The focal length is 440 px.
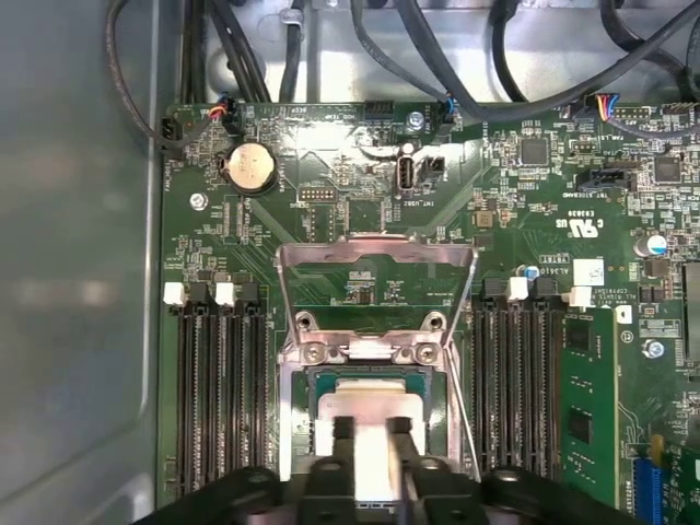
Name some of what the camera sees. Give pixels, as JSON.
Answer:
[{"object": "cpu cover", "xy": [377, 254]}]

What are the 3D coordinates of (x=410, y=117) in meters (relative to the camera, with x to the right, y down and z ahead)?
(0.027, -0.065, 0.188)

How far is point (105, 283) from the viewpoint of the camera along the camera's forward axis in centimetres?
15.0

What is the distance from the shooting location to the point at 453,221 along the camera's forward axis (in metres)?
0.187

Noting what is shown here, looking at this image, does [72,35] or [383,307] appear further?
[383,307]

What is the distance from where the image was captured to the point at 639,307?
0.184 metres

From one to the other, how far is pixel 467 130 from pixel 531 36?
6.2 centimetres

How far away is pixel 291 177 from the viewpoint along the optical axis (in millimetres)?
189

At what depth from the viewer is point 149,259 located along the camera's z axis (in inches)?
7.12

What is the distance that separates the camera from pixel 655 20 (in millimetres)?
206

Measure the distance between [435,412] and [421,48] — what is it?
0.139 m

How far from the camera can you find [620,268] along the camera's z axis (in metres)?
0.185

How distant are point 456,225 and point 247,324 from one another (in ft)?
0.323

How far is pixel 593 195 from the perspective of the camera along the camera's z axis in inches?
7.36

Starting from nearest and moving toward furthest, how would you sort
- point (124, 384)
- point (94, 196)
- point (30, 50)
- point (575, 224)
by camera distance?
point (30, 50) → point (94, 196) → point (124, 384) → point (575, 224)

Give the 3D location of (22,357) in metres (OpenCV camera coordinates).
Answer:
(-0.084, 0.023, 0.111)

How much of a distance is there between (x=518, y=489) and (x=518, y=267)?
4.09 inches

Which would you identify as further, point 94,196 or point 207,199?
point 207,199
